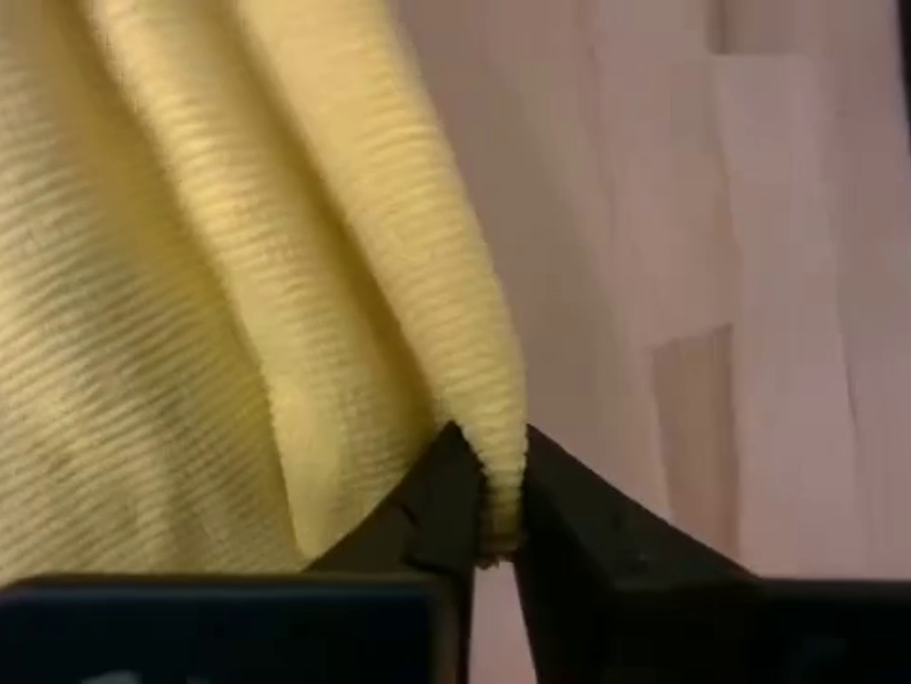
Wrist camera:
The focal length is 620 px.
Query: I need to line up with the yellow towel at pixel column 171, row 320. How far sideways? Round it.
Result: left: 0.05 metres
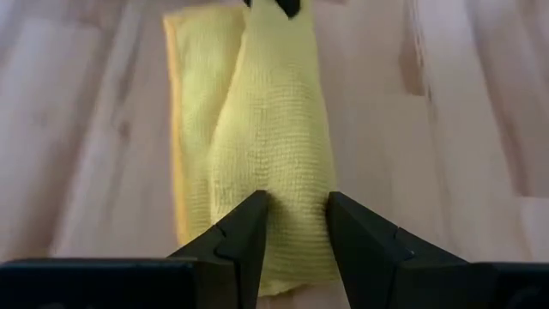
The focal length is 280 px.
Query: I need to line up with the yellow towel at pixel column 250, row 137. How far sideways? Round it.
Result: left: 0.02 metres
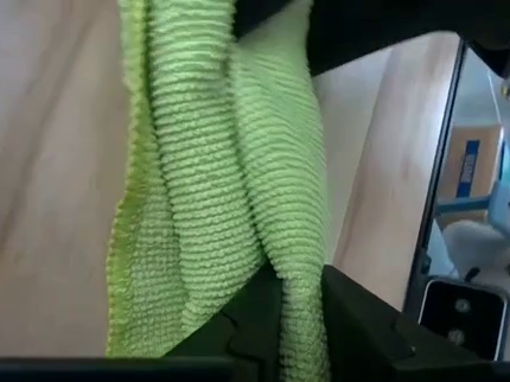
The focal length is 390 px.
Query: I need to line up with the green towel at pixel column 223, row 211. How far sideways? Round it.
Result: left: 0.02 metres
